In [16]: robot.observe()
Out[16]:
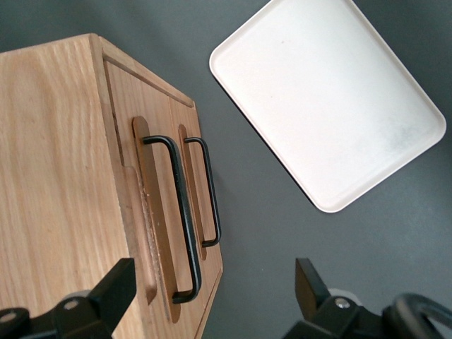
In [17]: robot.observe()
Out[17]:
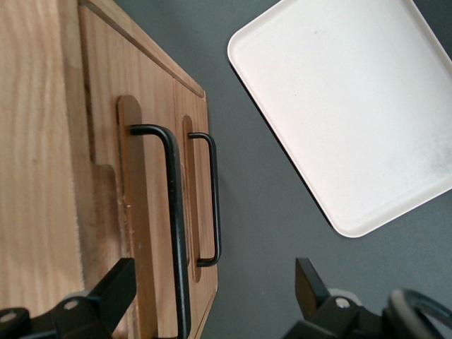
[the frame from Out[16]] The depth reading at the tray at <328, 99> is 0.495 m.
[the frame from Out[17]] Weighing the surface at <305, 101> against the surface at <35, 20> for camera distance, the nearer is the surface at <35, 20>.
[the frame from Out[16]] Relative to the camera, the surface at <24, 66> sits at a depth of 0.211 m.
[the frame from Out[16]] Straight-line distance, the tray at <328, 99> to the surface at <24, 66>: 0.447 m.
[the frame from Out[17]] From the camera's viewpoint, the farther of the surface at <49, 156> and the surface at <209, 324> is the surface at <209, 324>.
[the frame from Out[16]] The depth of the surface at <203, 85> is 0.522 m.
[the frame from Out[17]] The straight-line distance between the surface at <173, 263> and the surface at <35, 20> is 0.160 m.
